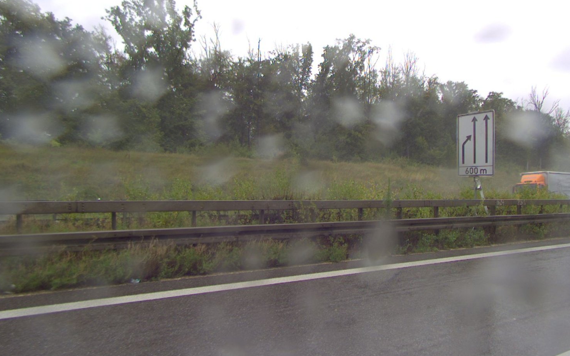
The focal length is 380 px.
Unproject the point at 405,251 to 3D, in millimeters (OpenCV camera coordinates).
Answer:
(2774, 1637, 8786)

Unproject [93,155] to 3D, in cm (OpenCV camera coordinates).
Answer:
(-1665, -191, 3332)

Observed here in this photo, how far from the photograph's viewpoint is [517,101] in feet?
38.3

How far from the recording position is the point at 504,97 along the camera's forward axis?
11.9m

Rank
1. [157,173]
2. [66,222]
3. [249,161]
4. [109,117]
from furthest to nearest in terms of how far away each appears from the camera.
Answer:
[109,117]
[249,161]
[157,173]
[66,222]

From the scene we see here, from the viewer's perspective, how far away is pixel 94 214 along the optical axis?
7.45 meters

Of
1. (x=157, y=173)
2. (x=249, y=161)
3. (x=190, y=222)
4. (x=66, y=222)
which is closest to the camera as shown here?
(x=190, y=222)

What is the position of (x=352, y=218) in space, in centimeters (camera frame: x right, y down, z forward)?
(167, 96, 943)

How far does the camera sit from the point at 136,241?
6212 millimetres

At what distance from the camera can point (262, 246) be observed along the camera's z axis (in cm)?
715

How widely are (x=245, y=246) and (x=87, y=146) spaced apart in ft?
109

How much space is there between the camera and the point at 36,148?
32.0m

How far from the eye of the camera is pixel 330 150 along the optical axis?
61091 mm

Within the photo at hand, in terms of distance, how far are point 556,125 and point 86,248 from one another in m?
12.5

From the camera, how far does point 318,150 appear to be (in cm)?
6007

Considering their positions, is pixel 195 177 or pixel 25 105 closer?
pixel 195 177

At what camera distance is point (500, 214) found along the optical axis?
1185 centimetres

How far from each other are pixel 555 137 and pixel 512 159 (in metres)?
1.26

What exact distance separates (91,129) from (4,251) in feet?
112

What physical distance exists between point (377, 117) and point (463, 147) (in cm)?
6885

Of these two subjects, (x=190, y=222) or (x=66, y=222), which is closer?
(x=190, y=222)

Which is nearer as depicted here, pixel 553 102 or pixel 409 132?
pixel 553 102

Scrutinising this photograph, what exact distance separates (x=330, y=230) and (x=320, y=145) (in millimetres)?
53349
